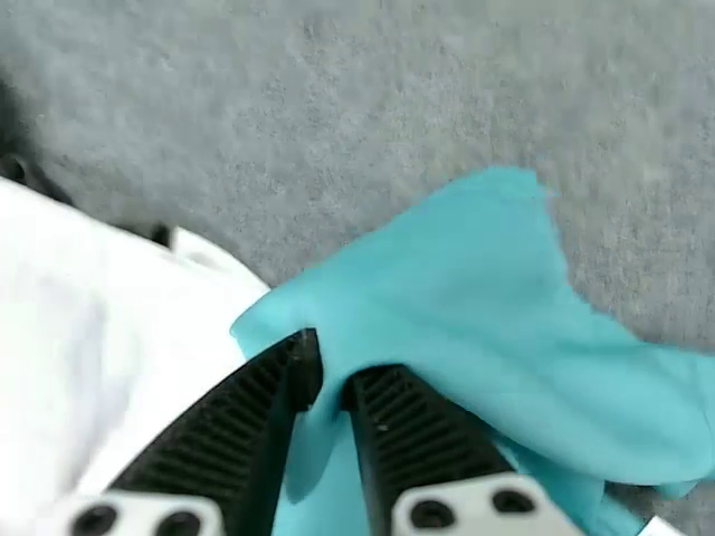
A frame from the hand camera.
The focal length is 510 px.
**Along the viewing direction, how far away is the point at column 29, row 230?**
That's 20.2 centimeters.

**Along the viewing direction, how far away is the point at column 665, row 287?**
That's 24.1 centimeters.

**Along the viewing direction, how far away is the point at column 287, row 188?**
That's 22.6 centimeters.

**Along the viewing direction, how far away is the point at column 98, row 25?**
That's 22.1 centimeters.

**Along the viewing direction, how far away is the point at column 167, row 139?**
That's 21.9 centimeters.

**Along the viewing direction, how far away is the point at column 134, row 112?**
That's 21.8 centimeters.

